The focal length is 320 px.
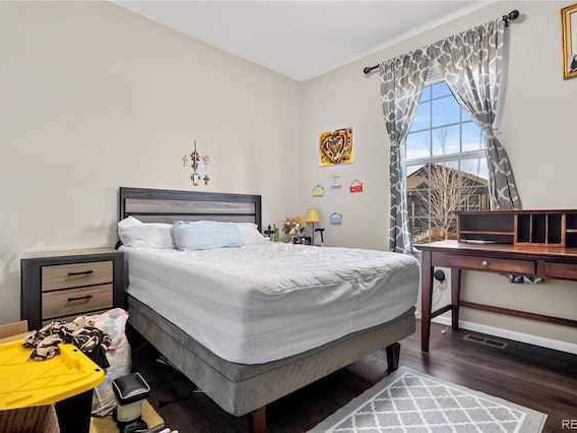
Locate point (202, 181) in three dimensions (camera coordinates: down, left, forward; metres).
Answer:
(-0.39, 0.94, 3.57)

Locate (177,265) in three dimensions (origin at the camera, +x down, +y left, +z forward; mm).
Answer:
(278, 624, 1826)

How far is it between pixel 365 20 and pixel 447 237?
2.31m

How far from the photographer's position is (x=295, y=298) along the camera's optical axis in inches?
56.0

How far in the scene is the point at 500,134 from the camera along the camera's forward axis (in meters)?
2.69

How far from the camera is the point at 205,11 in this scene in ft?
10.00

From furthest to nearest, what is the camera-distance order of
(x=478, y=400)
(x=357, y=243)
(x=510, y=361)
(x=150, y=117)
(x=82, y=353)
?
1. (x=357, y=243)
2. (x=150, y=117)
3. (x=510, y=361)
4. (x=478, y=400)
5. (x=82, y=353)

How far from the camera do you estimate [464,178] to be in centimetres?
302

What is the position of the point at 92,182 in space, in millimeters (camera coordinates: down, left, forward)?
(-295, 1692, 2848)

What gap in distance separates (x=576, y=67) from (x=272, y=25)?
263 cm

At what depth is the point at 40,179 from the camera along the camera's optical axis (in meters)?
2.59

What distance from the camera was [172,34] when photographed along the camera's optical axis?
334 cm

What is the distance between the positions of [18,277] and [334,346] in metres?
2.45

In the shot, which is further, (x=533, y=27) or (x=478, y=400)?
(x=533, y=27)

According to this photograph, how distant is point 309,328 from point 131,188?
2321mm

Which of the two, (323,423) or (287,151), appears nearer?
(323,423)

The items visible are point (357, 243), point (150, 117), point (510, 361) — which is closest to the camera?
point (510, 361)

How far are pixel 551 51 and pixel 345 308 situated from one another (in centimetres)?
263

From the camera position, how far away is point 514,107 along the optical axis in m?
2.61

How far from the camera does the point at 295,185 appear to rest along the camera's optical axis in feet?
14.8

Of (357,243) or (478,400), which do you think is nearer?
(478,400)

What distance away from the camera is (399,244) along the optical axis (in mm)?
3275

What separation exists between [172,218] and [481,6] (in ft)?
11.5
